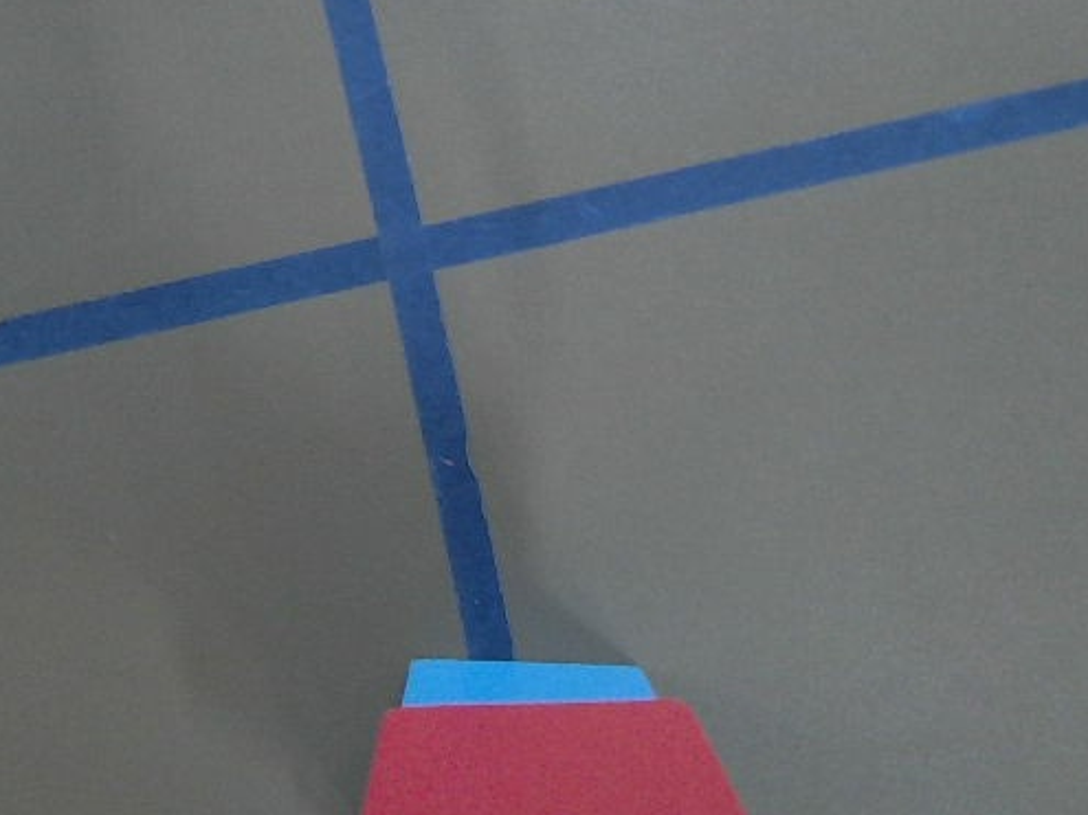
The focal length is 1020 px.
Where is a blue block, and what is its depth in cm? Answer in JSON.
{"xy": [438, 682], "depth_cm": 20.9}
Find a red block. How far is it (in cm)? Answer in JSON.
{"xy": [609, 776], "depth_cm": 12.7}
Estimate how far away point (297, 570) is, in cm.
22.5
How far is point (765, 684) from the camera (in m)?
0.223
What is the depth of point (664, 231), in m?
0.224
